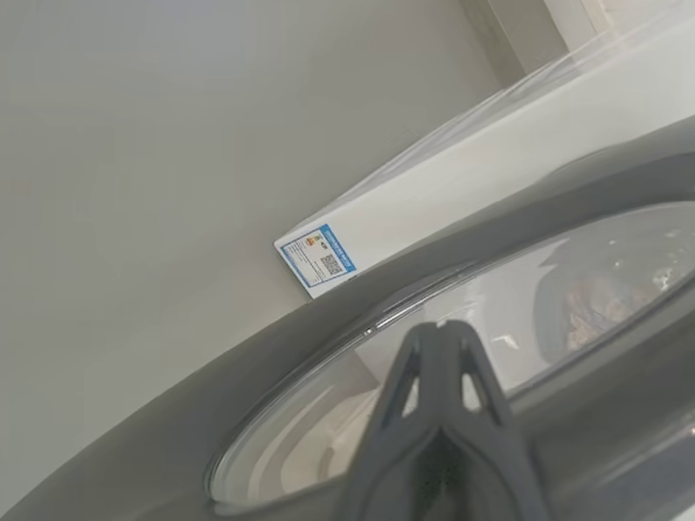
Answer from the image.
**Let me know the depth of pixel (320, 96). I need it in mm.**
about 852 millimetres

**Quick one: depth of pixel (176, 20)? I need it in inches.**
about 29.4 inches

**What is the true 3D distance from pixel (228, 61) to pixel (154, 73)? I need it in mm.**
about 102 millimetres

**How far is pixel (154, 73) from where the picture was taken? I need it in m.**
about 0.714 metres

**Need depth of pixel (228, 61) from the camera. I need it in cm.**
about 77.6 centimetres

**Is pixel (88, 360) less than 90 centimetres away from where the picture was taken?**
yes

